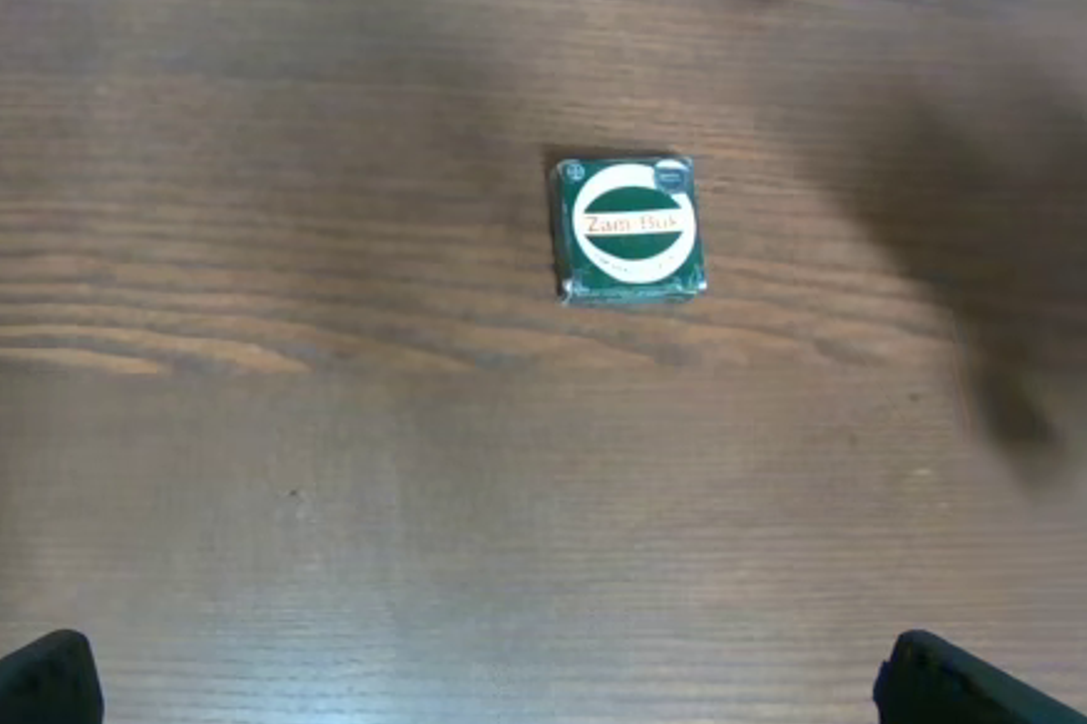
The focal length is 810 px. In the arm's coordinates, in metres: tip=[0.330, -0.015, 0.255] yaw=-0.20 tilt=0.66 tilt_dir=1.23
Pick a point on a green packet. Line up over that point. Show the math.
Green packet: pixel (628, 235)
Spot straight below the gripper: (411, 587)
Gap right in the picture: about 0.092 m
Gap up in the picture: about 0.154 m
Picture right, in the arm's axes = (cos(yaw), sin(yaw)) = (cos(-0.20), sin(-0.20)) = (0.980, -0.199)
Picture up, in the arm's axes = (-sin(yaw), cos(yaw)) = (0.199, 0.980)
Move = gap right * picture right + gap up * picture up = 0.092 * (0.980, -0.199) + 0.154 * (0.199, 0.980) = (0.121, 0.133) m
Goal = tip + move = (0.330, -0.015) + (0.121, 0.133) = (0.451, 0.118) m
Distance to move = sqrt(0.121^2 + 0.133^2) = 0.180 m
Lined up before moving (within 0.02 m)? 0.180 >= 0.02, so no
